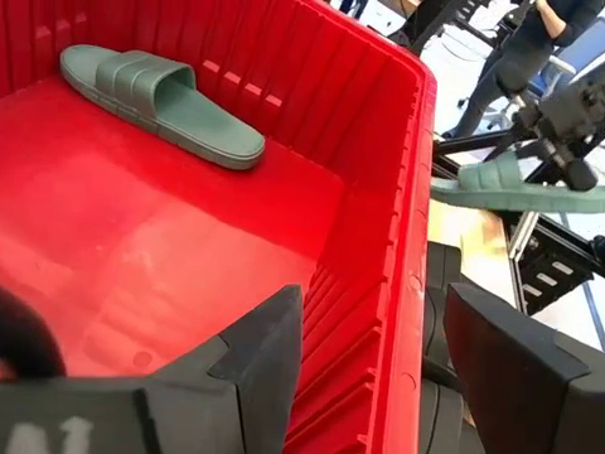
Q: Does the spot at pixel (39, 247) lie farther from the camera than the spot at pixel (206, 170)? (yes/no)
A: No.
Q: Does the spot at pixel (395, 375) lie farther from the camera than the spot at pixel (482, 183)? (yes/no)
A: No.
Q: Does the spot at pixel (233, 399) lie farther from the camera than the spot at pixel (483, 281)? (yes/no)
A: No.
